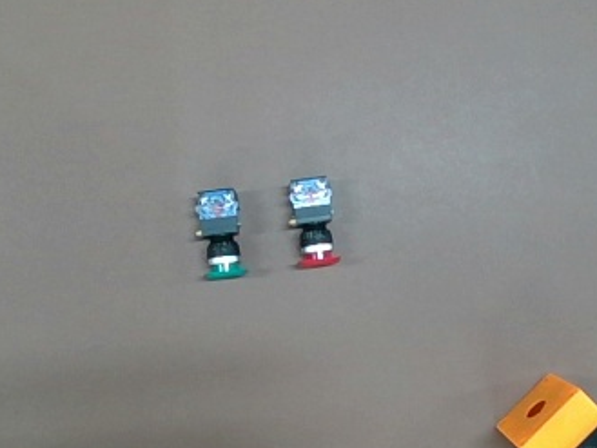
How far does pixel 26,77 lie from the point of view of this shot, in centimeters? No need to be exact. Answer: Approximately 65 cm.
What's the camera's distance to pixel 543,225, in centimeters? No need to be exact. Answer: Maybe 65 cm.
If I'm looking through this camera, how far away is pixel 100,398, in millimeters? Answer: Looks like 648 mm.
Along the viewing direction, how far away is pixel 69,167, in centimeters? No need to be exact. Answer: Close to 65 cm.
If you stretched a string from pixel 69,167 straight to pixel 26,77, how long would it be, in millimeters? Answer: I get 92 mm.
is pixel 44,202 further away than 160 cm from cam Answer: No.
